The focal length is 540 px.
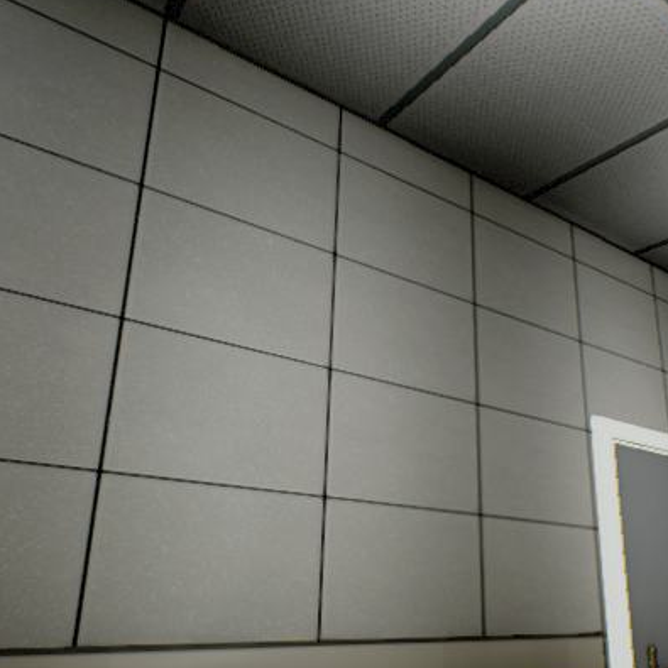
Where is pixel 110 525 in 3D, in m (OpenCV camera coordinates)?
(-0.66, 0.56, 1.47)

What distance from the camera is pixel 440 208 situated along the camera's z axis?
2.76 m

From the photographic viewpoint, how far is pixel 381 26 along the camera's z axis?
7.02ft

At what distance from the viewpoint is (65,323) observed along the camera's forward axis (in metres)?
1.55

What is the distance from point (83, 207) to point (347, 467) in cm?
130

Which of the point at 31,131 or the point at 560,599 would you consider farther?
the point at 560,599

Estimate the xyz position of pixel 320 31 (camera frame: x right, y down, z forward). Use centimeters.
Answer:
(-7, -111, 214)

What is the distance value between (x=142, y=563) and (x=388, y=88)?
2.07 meters

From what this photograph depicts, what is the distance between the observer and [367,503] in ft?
6.70

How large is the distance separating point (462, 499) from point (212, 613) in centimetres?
120

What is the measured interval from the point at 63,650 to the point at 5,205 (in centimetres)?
128

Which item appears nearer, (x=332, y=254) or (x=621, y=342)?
(x=332, y=254)

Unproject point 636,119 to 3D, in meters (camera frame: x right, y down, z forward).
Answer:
(1.25, -0.89, 2.62)

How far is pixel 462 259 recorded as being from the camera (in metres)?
2.76

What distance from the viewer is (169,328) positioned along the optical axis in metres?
1.75

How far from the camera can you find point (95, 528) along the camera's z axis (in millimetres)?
1438

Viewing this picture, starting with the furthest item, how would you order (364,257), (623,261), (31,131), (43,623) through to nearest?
(623,261) > (364,257) > (31,131) > (43,623)

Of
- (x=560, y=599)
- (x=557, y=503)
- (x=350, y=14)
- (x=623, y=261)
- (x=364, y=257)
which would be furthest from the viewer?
(x=623, y=261)

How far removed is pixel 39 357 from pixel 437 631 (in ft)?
5.80

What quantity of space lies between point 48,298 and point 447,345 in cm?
169

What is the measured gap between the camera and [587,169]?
2.93 metres

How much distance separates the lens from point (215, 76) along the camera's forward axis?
84.7 inches

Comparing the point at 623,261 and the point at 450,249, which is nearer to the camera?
the point at 450,249
